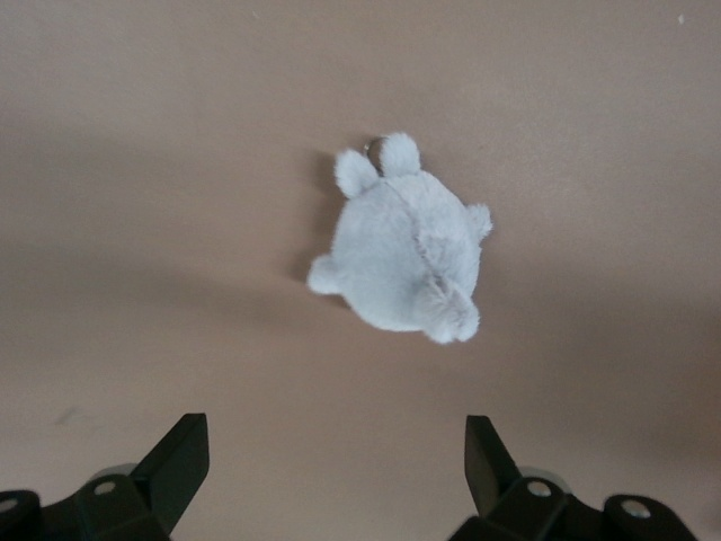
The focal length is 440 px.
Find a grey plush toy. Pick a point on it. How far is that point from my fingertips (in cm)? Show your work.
Where the fingertips would meet: pixel (336, 440), depth ~ 16.4 cm
Grey plush toy: pixel (402, 254), depth ~ 23.8 cm
Forward = object depth - fingertip depth = 23.8 - 16.4 = 7.4 cm
Right of the fingertips ~ 3.1 cm
Down from the fingertips ~ -7.4 cm
Straight-line distance = sqrt(forward**2 + right**2 + down**2) = sqrt(7.4**2 + 3.1**2 + (-7.4)**2) = 10.9 cm
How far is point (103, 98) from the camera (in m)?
0.254
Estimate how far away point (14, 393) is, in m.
0.295
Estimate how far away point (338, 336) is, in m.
0.310
